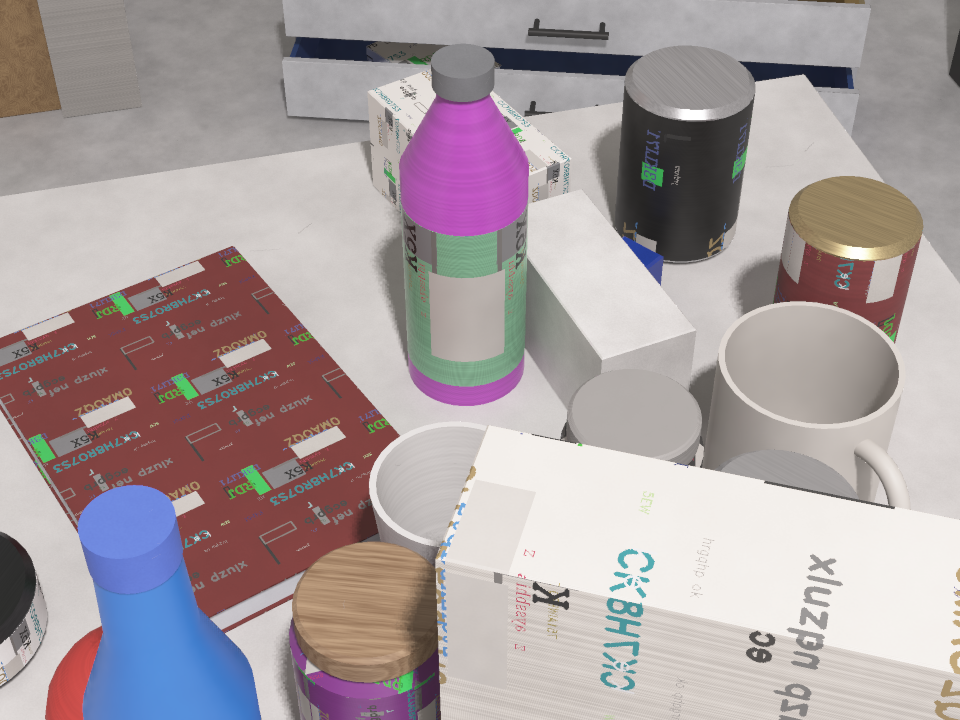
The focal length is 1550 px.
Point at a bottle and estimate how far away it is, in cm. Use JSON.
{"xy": [464, 237], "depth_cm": 76.2}
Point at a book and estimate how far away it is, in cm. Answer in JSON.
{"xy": [203, 425], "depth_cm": 80.9}
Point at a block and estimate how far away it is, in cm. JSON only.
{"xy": [595, 301], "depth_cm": 80.3}
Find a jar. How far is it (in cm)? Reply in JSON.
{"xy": [367, 635], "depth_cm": 58.8}
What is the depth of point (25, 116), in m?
2.345
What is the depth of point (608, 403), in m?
0.666
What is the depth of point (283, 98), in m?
2.378
